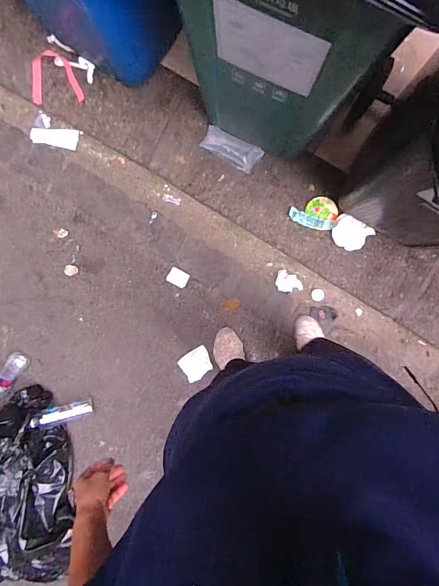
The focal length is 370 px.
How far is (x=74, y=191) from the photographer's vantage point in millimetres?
1232

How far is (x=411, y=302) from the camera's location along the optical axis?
3.825ft

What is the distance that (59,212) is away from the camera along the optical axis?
4.065 ft

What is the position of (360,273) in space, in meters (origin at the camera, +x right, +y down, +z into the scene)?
(0.452, -0.063, 1.173)

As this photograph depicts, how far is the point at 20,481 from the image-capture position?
3.658ft

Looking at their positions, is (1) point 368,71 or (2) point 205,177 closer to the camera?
(1) point 368,71

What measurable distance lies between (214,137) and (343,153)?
0.400 meters

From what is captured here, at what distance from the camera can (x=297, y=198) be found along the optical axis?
1.150 metres

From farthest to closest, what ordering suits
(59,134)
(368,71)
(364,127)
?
(59,134) > (364,127) > (368,71)

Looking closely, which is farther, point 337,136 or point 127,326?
point 127,326

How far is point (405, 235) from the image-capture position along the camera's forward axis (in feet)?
3.453

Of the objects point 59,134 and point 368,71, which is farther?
point 59,134

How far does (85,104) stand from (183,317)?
2.456 feet

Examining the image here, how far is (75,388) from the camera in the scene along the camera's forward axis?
1.220m

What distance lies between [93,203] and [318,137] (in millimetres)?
746

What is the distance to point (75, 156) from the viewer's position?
121.5cm

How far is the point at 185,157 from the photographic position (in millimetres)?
1171

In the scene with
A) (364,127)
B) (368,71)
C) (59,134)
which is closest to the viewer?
(368,71)

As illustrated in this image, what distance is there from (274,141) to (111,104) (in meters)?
0.527

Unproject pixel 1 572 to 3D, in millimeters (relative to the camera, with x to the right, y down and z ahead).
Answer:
(-682, 874, 1144)

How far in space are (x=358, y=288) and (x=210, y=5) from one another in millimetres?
888

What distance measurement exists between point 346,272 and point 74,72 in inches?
41.73

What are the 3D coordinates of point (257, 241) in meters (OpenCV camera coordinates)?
(0.128, -0.173, 1.225)
